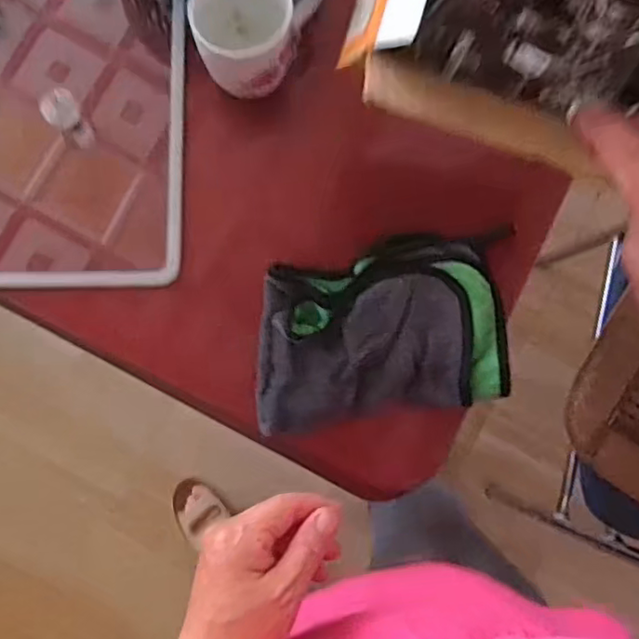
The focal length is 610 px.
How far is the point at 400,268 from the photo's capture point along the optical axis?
1.670ft

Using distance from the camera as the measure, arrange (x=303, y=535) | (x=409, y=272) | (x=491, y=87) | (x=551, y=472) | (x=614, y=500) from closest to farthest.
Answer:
1. (x=303, y=535)
2. (x=491, y=87)
3. (x=409, y=272)
4. (x=614, y=500)
5. (x=551, y=472)

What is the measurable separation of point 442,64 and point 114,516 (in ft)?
3.917

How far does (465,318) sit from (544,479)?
2.798 feet

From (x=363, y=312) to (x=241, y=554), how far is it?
8.67 inches

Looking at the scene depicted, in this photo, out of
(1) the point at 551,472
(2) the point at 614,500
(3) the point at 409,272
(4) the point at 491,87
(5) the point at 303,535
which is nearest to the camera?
(5) the point at 303,535

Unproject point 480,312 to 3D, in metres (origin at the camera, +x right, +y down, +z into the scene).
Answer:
(0.134, -0.006, 0.510)

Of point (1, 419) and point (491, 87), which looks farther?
point (1, 419)

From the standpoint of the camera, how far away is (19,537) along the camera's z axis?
1.295 m

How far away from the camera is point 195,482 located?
1.251 m

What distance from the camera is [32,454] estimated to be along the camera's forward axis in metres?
1.306

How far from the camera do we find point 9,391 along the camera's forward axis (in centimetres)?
129.0

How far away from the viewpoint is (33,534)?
129.7 centimetres

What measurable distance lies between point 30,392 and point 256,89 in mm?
1015

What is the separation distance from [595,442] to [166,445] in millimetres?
831

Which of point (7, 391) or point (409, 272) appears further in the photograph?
point (7, 391)

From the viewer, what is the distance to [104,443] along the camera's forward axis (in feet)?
4.277

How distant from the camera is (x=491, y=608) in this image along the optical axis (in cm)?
39.9

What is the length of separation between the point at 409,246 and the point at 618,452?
0.520 m

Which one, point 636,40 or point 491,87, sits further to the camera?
point 491,87

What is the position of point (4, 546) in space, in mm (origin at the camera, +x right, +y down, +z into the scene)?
(-679, 488, 1299)

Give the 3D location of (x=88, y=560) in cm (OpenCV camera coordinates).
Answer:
(-49.2, 51.3, 129.0)

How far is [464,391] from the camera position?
49.9cm
